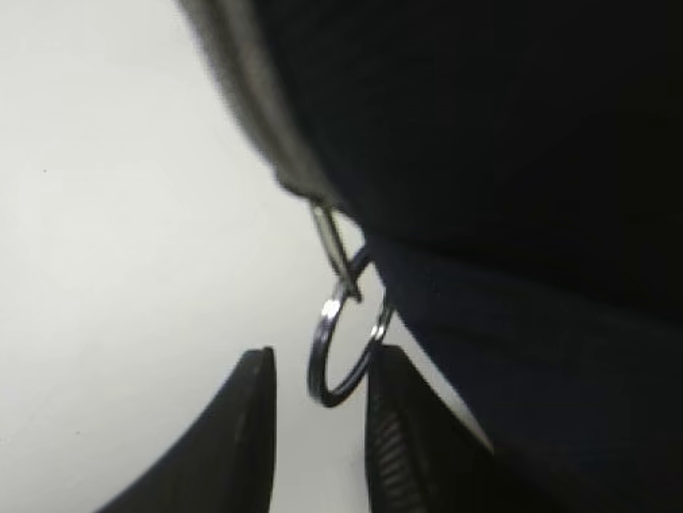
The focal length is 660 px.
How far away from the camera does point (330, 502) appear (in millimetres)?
158

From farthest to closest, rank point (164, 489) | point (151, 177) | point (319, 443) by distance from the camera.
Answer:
1. point (151, 177)
2. point (319, 443)
3. point (164, 489)

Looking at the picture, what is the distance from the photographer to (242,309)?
7.66 inches

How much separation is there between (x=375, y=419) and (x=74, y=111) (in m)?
0.221

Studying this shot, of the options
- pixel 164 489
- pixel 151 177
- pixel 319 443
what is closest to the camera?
pixel 164 489

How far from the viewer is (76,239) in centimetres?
23.0

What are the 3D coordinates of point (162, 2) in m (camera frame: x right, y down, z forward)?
(-0.081, -0.115, 0.297)

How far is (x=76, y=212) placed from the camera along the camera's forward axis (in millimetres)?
237

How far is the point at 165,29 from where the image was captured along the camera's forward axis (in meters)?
0.285

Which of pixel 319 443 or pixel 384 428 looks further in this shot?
pixel 319 443

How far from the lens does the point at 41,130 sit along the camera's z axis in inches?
10.65

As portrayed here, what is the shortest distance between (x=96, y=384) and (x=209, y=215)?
2.50 inches

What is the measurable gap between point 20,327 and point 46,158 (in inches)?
3.04

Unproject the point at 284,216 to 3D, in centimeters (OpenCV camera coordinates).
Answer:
(-1.8, -1.3, 20.9)

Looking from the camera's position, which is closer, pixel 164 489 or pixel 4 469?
pixel 164 489

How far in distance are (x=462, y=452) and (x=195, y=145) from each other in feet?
0.599

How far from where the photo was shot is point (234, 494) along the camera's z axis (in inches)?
2.92

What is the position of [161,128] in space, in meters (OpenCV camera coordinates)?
(-0.068, -0.048, 0.250)

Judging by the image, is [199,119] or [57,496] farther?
[199,119]

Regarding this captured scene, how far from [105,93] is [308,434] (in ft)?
0.580

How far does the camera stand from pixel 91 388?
0.194 meters

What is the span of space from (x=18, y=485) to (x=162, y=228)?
0.087 meters

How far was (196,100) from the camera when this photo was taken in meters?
0.253
